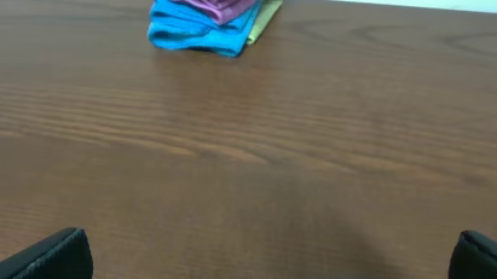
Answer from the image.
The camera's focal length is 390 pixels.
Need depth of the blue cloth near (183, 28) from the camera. Close to 17.8 inches.
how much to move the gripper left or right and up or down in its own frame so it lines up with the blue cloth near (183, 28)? The gripper should go 3.8 inches left and 1.6 inches down.
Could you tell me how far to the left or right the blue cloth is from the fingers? 3.8 inches left.
